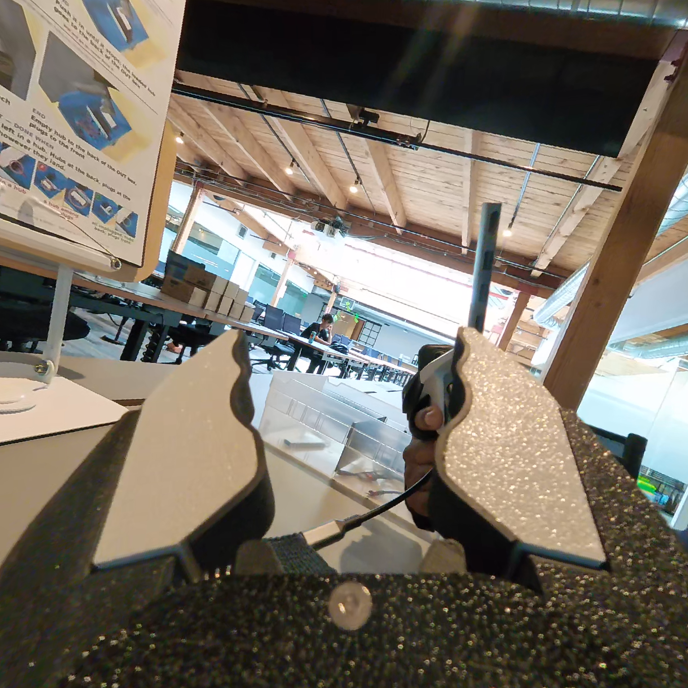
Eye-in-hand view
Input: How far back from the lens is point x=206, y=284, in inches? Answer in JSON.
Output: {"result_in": 111}
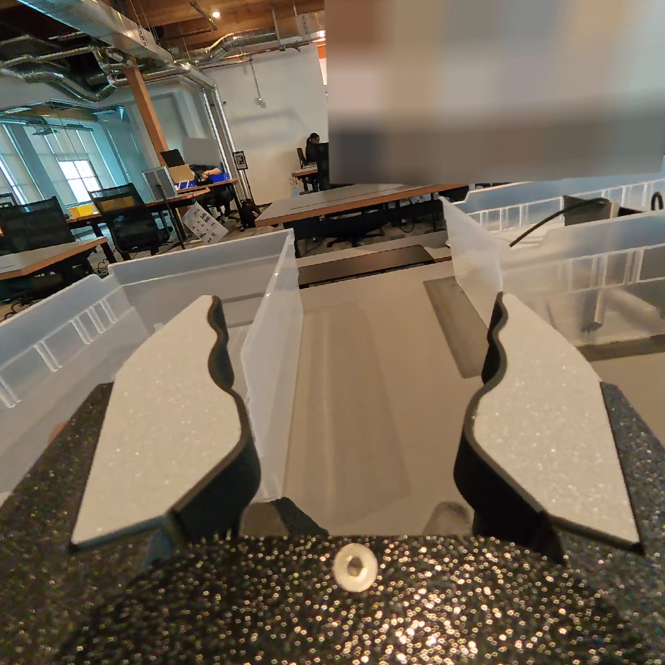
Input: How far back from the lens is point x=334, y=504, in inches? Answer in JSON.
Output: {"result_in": 8}
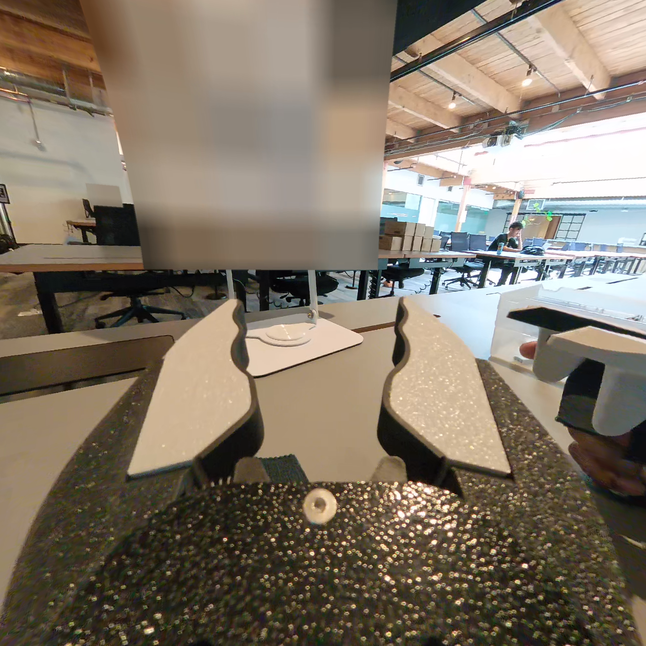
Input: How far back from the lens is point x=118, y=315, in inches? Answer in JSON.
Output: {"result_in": 87}
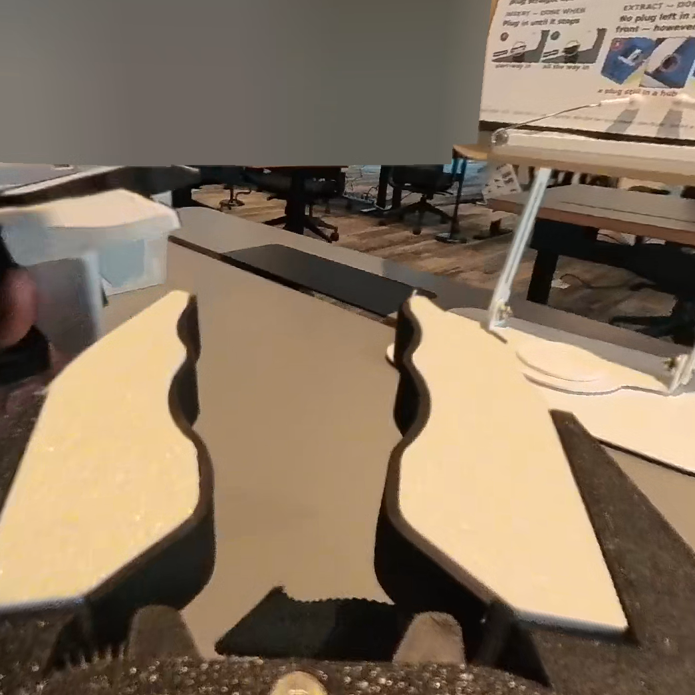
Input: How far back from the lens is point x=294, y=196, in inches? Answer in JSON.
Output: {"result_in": 107}
